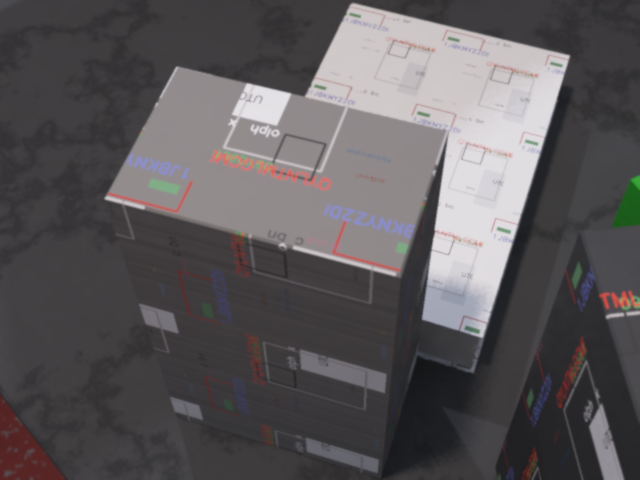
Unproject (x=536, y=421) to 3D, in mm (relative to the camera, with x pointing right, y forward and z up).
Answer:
(77, 355, -65)

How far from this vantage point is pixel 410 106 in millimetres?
507

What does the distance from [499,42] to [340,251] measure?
0.27 m

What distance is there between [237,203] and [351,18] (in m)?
0.26

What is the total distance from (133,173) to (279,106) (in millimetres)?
54

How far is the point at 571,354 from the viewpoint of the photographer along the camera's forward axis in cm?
30.4

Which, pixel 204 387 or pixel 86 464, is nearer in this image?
pixel 204 387

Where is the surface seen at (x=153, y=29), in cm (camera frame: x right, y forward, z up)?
(-9.9, 59.1, 12.5)

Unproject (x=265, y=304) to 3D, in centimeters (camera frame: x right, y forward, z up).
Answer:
(-1.8, 33.6, -2.2)

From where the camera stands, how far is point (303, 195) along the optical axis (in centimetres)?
31.1

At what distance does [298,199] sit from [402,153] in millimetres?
38

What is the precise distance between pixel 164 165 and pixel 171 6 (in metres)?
0.31

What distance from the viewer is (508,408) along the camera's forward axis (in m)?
0.45

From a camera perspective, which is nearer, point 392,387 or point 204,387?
point 392,387

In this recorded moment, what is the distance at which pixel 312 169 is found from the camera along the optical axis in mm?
317

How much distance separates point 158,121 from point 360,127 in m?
0.07

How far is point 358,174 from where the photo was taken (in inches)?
12.42

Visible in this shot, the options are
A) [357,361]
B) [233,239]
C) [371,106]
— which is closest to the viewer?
[233,239]

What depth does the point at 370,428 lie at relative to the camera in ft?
1.29

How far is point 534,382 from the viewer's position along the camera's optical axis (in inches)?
13.88

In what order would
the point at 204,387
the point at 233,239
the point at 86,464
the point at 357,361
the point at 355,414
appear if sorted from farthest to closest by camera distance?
1. the point at 86,464
2. the point at 204,387
3. the point at 355,414
4. the point at 357,361
5. the point at 233,239

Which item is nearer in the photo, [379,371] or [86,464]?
[379,371]

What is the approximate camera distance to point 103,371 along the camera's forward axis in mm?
466
